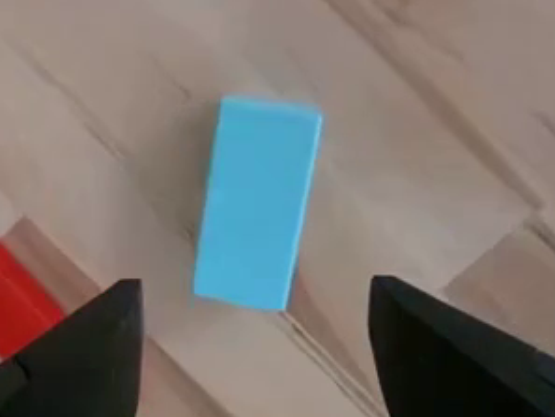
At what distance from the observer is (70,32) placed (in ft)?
0.65

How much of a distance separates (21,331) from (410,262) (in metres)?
0.14

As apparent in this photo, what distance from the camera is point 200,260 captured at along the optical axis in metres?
0.18

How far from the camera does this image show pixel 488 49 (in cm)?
19.8

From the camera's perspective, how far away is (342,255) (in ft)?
0.71

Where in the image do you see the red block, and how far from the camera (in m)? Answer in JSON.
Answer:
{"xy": [0, 294], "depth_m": 0.204}

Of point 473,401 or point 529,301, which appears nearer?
point 473,401

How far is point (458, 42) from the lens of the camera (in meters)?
0.20

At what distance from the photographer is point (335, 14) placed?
196 mm

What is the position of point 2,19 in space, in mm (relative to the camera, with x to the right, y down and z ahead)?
(-94, -65, 197)

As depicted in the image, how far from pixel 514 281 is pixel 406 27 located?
0.307 ft

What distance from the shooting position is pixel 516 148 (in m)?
0.20

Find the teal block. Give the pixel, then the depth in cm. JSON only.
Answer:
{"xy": [255, 204], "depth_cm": 18.0}

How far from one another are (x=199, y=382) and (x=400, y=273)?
0.09 meters

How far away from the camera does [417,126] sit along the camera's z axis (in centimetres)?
20.4

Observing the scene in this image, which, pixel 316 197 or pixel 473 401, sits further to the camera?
pixel 316 197

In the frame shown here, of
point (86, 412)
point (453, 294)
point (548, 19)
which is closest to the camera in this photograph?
point (86, 412)

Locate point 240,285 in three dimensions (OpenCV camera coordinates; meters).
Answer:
(-0.012, 0.023, 0.185)

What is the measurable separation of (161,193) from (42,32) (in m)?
0.07
